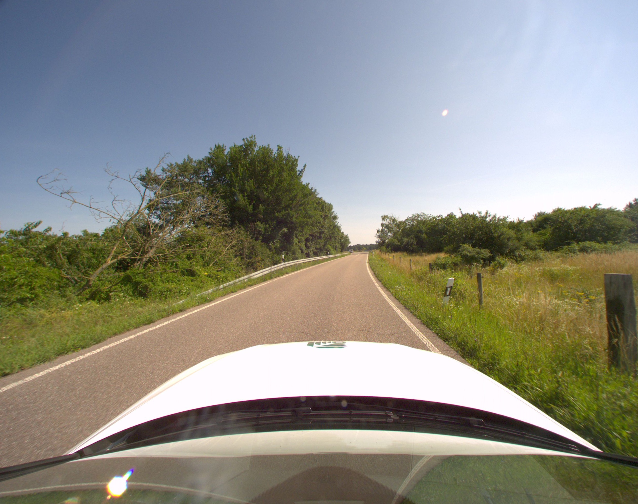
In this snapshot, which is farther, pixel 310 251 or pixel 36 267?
pixel 310 251

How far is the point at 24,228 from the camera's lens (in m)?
8.56

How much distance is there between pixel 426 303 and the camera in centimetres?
607

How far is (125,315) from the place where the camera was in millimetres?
5446

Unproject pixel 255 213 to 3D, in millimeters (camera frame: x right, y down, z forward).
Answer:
(-5797, -3071, 20278)

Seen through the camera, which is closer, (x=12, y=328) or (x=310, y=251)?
(x=12, y=328)

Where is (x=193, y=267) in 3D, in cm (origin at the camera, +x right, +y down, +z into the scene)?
(-625, 82, 1148)

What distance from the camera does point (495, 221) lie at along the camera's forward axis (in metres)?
21.5

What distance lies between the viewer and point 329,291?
886 centimetres

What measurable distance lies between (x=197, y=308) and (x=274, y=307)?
7.11 ft

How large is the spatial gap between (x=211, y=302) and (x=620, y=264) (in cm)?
1849

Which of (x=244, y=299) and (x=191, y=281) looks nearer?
(x=244, y=299)

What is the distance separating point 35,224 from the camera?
873cm

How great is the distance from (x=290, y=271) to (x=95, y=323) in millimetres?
12820

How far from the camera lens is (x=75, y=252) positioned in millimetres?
9689

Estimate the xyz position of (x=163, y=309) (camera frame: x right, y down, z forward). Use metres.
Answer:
(-4.07, 1.47, 6.07)

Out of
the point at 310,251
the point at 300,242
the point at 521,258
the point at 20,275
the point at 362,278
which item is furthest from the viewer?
the point at 310,251

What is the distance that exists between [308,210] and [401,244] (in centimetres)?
5578

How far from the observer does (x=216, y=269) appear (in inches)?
499

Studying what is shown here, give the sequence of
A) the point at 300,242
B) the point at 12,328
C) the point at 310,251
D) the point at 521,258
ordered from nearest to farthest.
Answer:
1. the point at 12,328
2. the point at 521,258
3. the point at 300,242
4. the point at 310,251

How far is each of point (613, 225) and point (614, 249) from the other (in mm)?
14307

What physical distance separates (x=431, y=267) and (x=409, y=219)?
2725 inches

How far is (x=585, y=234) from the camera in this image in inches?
1222
